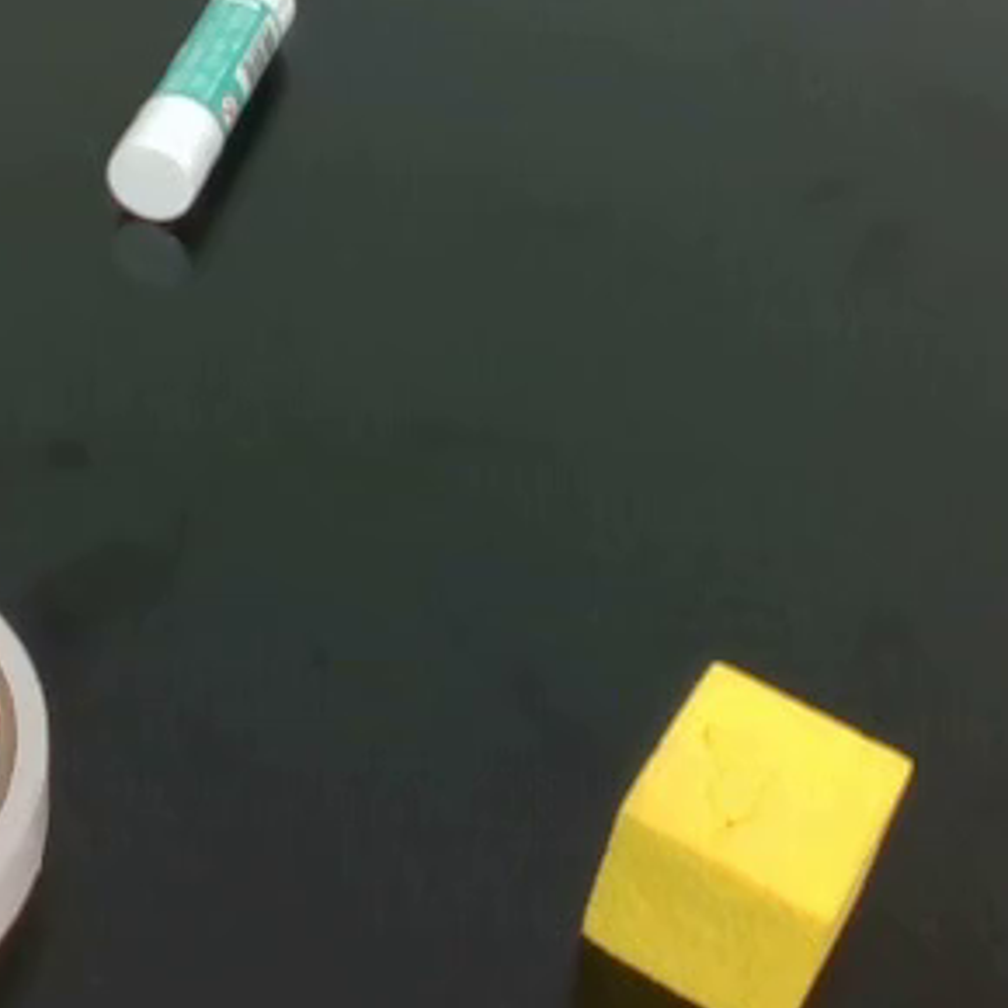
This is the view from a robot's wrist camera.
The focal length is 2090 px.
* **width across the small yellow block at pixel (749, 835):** 0.037 m
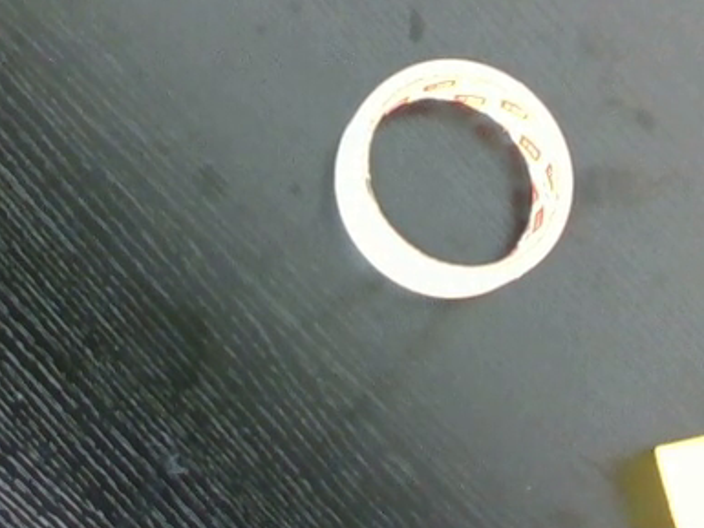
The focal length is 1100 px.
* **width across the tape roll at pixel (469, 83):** 0.098 m
